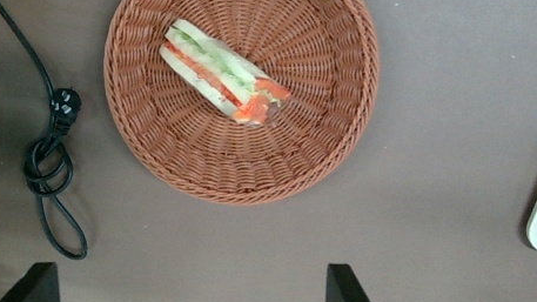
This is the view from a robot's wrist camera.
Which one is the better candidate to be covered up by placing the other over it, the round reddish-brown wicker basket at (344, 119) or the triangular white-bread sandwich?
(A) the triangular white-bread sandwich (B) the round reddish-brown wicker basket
(A)
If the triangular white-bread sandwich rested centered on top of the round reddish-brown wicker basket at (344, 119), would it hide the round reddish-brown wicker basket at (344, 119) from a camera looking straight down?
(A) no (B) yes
(A)
